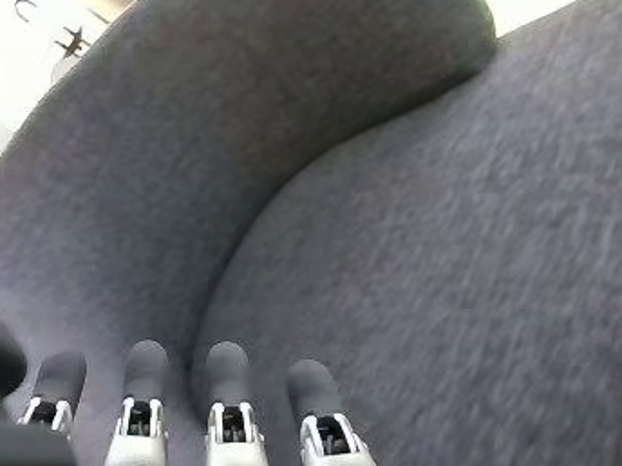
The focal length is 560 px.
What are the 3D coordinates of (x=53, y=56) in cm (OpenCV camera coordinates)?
(-88.5, -62.0, 184.9)

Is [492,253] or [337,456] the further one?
[492,253]

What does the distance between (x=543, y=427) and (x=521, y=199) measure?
190mm

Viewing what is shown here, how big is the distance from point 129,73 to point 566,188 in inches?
23.03

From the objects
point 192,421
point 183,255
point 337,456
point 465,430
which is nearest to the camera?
point 337,456

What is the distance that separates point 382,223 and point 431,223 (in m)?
0.06

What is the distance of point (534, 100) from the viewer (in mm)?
579

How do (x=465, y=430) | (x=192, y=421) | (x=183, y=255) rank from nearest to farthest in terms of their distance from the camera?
(x=465, y=430) < (x=192, y=421) < (x=183, y=255)

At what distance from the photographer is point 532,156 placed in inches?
21.11

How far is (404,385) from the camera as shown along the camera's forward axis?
1.550ft

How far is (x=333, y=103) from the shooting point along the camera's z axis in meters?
0.77

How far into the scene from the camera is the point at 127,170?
0.82 m

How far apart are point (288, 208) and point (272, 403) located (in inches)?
12.27

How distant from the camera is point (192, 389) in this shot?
709mm

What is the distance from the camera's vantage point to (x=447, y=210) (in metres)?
0.56

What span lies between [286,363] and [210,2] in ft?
1.52

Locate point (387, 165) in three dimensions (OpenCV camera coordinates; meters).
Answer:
(0.081, -0.075, 0.679)

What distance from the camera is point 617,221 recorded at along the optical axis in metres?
0.46

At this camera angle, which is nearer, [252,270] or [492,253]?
[492,253]

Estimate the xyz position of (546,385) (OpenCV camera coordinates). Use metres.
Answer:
(0.142, 0.097, 0.408)

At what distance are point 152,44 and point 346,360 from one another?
0.52 m

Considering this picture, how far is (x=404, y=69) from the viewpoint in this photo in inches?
27.97

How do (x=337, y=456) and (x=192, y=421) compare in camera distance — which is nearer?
(x=337, y=456)
